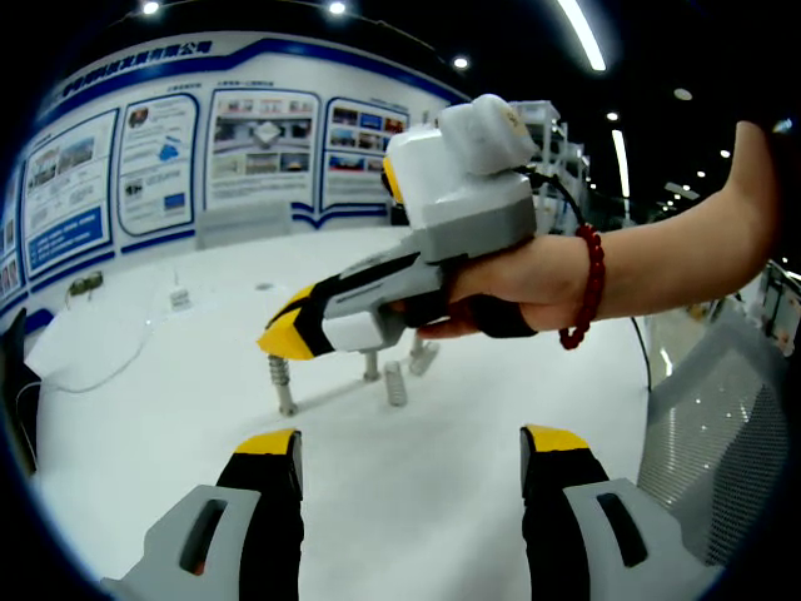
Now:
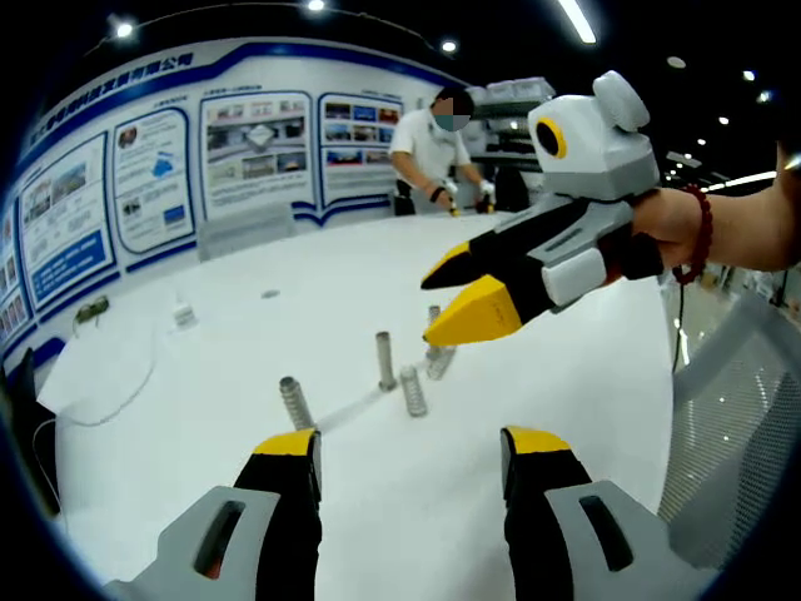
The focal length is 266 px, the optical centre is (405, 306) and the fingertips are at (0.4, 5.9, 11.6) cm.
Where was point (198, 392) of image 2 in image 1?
[185, 371]
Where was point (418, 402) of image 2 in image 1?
[399, 393]
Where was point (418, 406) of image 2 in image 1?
[399, 396]
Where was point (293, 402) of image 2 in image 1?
[280, 377]
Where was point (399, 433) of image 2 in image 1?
[379, 420]
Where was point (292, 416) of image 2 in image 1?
[277, 393]
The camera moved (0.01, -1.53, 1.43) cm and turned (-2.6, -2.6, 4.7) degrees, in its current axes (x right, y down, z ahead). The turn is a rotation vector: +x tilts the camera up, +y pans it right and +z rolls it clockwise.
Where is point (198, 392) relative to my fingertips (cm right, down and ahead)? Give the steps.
Match in image 1: (185, 371)
Lens distortion: too large to triangulate
Depth ≈ 21.7 cm
Right of the camera ≈ -23.0 cm
Down from the camera ≈ 9.5 cm
From the fingertips = (right, down, depth) - fingertips = (-23.0, 9.5, 21.7) - (0.4, 5.9, 11.6) = (-23.4, 3.6, 10.1) cm
Between the fingers? no
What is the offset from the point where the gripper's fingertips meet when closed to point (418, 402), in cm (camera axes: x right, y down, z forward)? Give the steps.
Match in image 1: (399, 393)
Lens distortion: too large to triangulate
Depth ≈ 21.4 cm
Right of the camera ≈ 1.0 cm
Down from the camera ≈ 8.1 cm
From the fingertips = (right, down, depth) - fingertips = (1.0, 8.1, 21.4) - (0.4, 5.9, 11.6) = (0.6, 2.2, 9.8) cm
Between the fingers? no
